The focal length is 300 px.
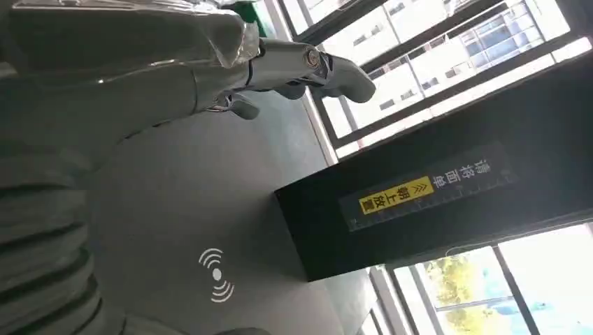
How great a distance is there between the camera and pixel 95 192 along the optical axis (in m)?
0.25

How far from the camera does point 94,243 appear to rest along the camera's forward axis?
234 mm
